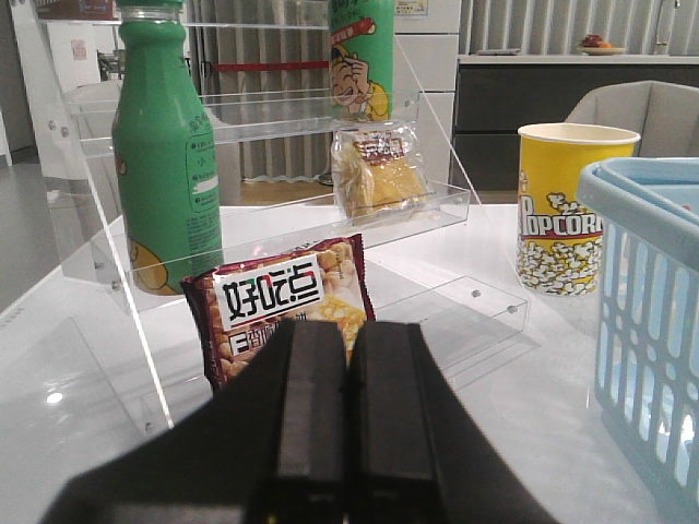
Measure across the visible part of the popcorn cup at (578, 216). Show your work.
Real span ~ 19.1 cm
Edge pixels: (577, 294), (580, 125)
Span in pixels = sqrt((580 - 577)**2 + (294 - 125)**2) = 169 px
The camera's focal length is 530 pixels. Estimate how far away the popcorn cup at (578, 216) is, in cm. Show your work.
Depth = focal length * real span / span in pixels = 530 * 19.1 / 169 = 59.9 cm
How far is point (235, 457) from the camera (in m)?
0.069
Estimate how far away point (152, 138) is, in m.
0.342
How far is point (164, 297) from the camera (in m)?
0.376
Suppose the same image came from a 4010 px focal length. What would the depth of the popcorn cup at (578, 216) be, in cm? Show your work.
Depth = focal length * real span / span in pixels = 4010 * 19.1 / 169 = 453.2 cm
